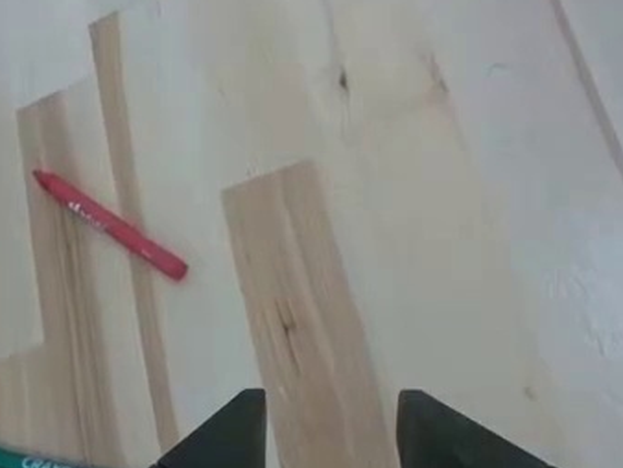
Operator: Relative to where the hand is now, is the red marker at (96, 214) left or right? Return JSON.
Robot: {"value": "left"}
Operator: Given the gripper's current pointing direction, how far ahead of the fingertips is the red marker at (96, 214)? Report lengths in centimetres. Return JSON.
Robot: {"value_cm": 14.4}
